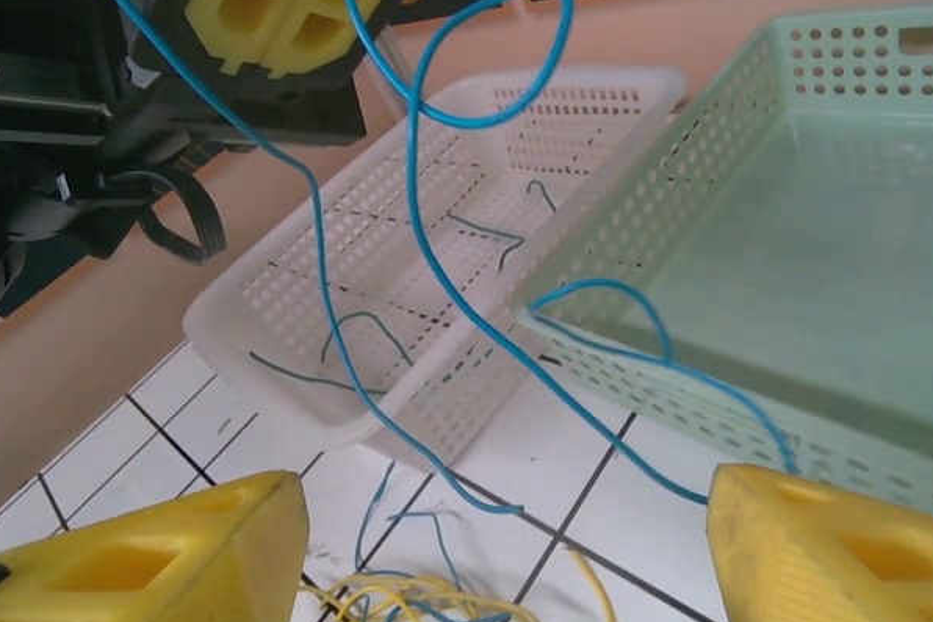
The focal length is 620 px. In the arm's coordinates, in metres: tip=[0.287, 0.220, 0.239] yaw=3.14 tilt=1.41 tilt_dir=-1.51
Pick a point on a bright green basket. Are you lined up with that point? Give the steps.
Bright green basket: at (803, 223)
Spot straight below the gripper: below the image
Offset right in the image: about 0.137 m
Offset up in the image: about 0.302 m
Image right, in the arm's axes = (cos(yaw), sin(yaw)) = (cos(3.14), sin(3.14)) = (-1.000, 0.002)
Image up, in the arm's axes = (-sin(yaw), cos(yaw)) = (-0.002, -1.000)
Move = offset right * image right + offset up * image up = 0.137 * (-1.000, 0.002) + 0.302 * (-0.002, -1.000) = (-0.138, -0.302) m
Target = tip + move = (0.287, 0.220) + (-0.138, -0.302) = (0.149, -0.082) m
Distance to move = sqrt((-0.138)^2 + (-0.302)^2) = 0.332 m
Lined up (within 0.02 m)? 0.332 >= 0.02, so no
